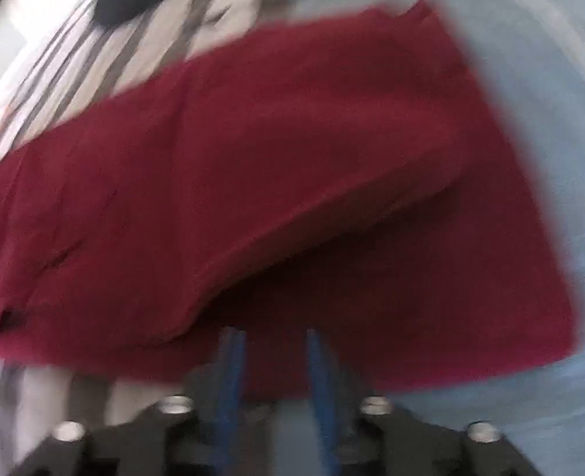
Tell me the distance between the camera and pixel (131,61). -> 364 millimetres
Relative to pixel (575,232), how far back does pixel (127,345) sit? -> 41 millimetres
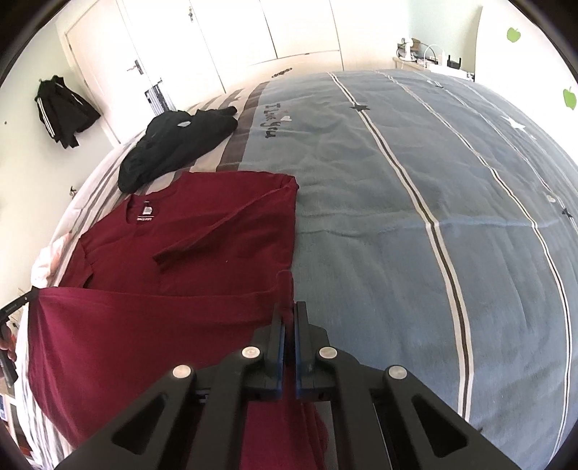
Tell me the distance between the camera and pixel (273,336). -> 90 millimetres
Relative to pixel (415,105), how far back does pixel (215,74) sit? -> 679 millimetres
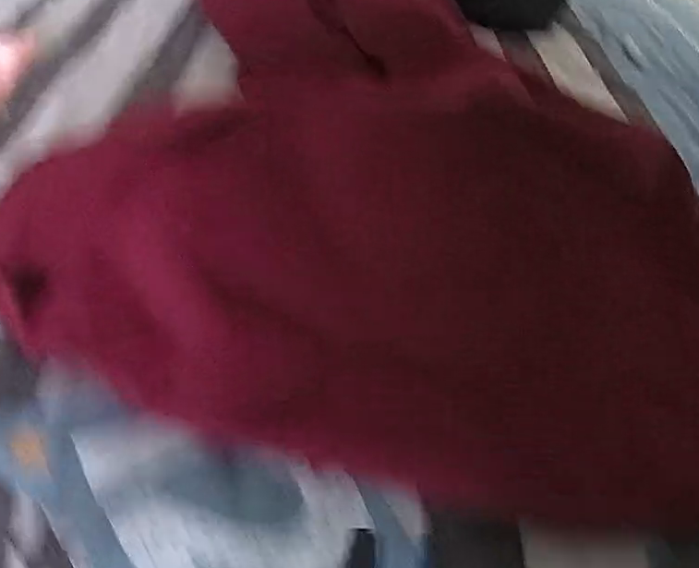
Tell me the distance between the camera and pixel (224,449). -> 227 millimetres
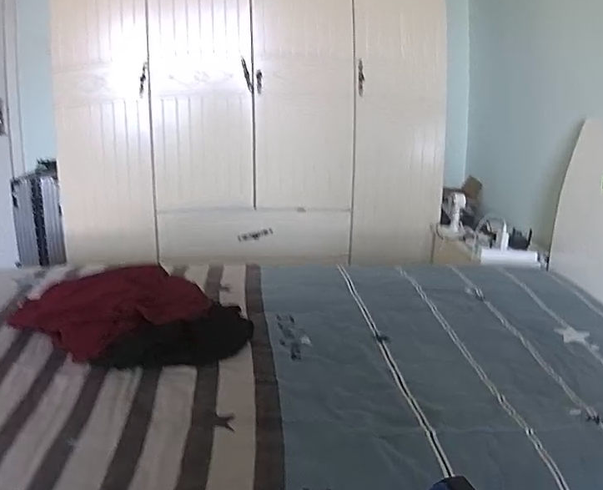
Tell me the distance between the camera and pixel (317,176). -> 2000 millimetres
